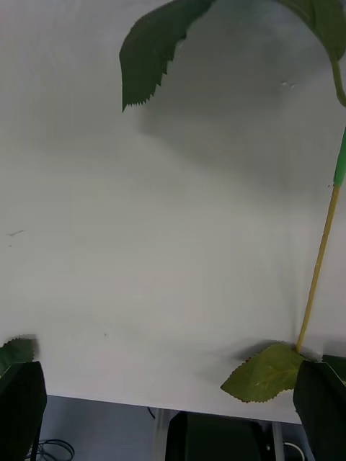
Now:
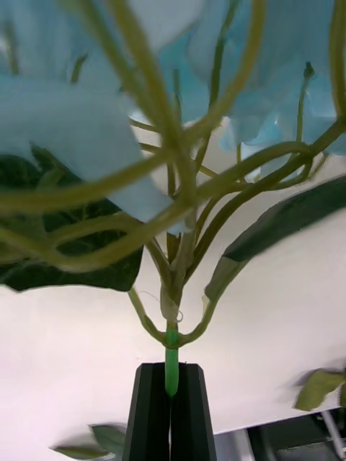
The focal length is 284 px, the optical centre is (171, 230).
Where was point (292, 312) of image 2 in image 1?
[258, 216]
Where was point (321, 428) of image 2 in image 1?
[267, 460]
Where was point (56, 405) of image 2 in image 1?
out of view
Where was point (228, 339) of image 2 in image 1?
[141, 233]
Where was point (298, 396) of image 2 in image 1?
[234, 373]
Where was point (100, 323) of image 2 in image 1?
out of view
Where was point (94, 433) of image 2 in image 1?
out of view
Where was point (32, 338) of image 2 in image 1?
out of view
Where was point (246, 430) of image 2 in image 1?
[171, 430]
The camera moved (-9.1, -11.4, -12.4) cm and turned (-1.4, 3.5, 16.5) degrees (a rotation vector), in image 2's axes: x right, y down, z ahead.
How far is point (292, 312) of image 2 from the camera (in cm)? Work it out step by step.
Same point in image 1: (258, 216)
Lens distortion: small
Corrected for the turn = (258, 216) rotated by (1.4, -3.5, -16.5) degrees = (231, 188)
Disparity in y = 188 - 312 = -124 px
Pixels from centre = 188 - 230 = -42 px
Depth = (focal length · move down - pixels from centre · move ahead) / disparity = (284 · (-11.4) - (-42) · (-12.4)) / (-124) = (-3237.6 - 520.8) / (-124) = -3758.4 / (-124) = 30.3 cm
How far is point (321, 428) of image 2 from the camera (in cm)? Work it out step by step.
Same point in image 1: (267, 460)
Lens distortion: too large to triangulate
Estimated depth ≈ 53.0 cm
